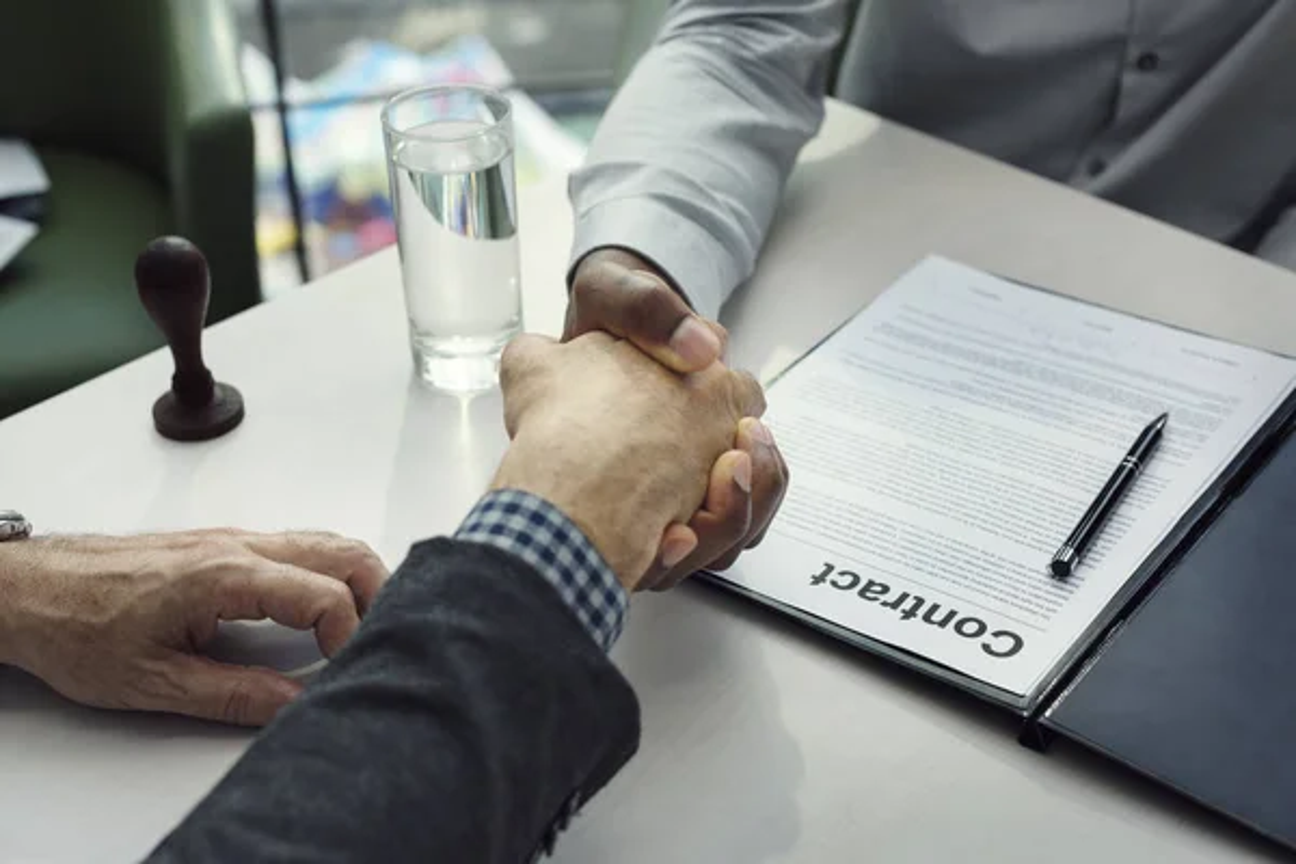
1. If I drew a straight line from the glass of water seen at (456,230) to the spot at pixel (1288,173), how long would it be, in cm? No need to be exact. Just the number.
53
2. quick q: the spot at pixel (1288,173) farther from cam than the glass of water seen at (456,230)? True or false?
true
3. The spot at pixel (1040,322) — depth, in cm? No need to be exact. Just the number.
101
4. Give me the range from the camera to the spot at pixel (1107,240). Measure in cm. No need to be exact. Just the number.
109
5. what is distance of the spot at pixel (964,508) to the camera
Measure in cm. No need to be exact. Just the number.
89
